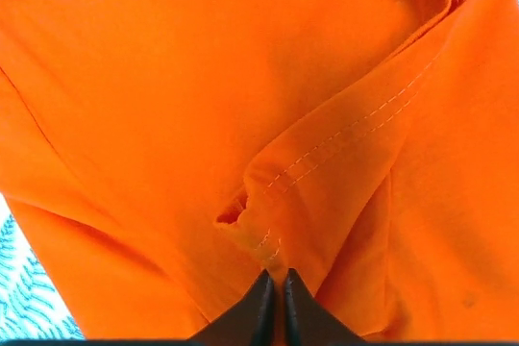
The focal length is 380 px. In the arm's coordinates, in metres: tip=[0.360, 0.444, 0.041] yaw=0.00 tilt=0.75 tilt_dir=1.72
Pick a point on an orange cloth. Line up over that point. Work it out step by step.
Orange cloth: at (176, 142)
Going straight down, the gripper lands at: (281, 272)
Gap right in the picture ~ -0.043 m
Gap up in the picture ~ 0.053 m
Picture right, in the arm's axes = (cos(yaw), sin(yaw)) = (cos(0.00), sin(0.00)) = (1.000, 0.000)
Picture up, in the arm's axes = (-sin(yaw), cos(yaw)) = (0.000, 1.000)
Move = gap right * picture right + gap up * picture up = -0.043 * (1.000, 0.000) + 0.053 * (0.000, 1.000) = (-0.043, 0.053) m
Goal = tip + move = (0.360, 0.444) + (-0.043, 0.053) = (0.317, 0.497) m
Length of the move = sqrt((-0.043)**2 + 0.053**2) = 0.068 m
Lined up before the move (within 0.02 m)? 0.068 >= 0.02, so no
